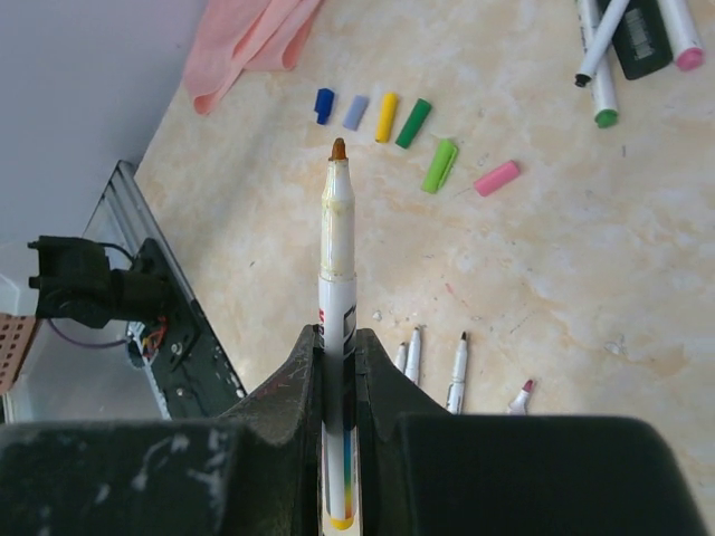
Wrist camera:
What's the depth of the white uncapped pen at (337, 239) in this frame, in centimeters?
10.4 cm
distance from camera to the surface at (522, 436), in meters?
0.033 m
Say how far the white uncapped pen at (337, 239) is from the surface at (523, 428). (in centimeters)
7.5 cm
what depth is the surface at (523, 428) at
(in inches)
1.3 in
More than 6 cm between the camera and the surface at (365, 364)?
yes
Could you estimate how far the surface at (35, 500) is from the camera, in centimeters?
3.0 cm
